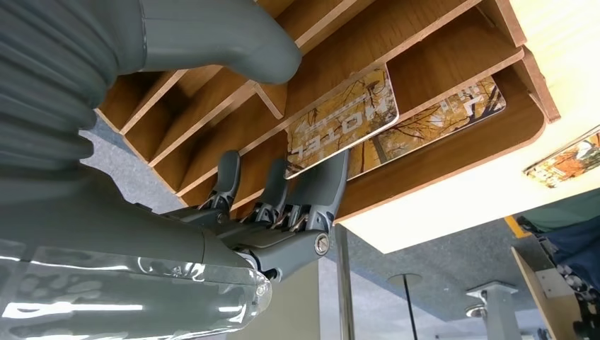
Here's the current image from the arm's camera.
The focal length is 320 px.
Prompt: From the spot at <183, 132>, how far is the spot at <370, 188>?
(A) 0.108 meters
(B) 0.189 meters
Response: (A)

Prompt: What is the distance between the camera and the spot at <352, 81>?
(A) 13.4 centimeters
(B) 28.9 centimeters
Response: (A)

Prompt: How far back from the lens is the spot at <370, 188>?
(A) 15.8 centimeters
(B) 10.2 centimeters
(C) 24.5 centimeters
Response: (A)

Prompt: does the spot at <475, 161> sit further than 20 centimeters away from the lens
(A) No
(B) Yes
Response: (A)

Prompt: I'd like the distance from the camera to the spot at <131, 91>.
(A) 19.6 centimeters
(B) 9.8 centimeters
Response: (A)

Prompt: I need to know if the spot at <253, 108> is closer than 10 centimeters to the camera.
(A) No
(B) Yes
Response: (A)

